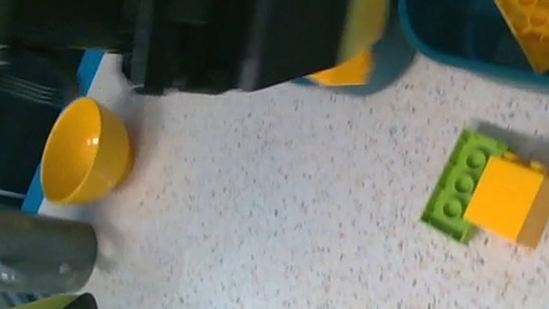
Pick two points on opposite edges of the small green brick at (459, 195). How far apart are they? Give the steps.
Actual size ~ 6.3 cm
Edge pixels: (443, 232), (487, 136)
Apparent size = sqrt((487 - 443)**2 + (232 - 136)**2) = 106 px
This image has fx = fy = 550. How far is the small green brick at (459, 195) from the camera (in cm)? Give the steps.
Distance = focal length * actual size / apparent size = 550 * 6.3 / 106 = 32.7 cm
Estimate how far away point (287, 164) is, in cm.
44.0
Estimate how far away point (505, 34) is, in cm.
34.7
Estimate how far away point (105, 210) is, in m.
0.586
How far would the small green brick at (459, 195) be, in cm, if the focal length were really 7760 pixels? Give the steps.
Distance = focal length * actual size / apparent size = 7760 * 6.3 / 106 = 461.2 cm
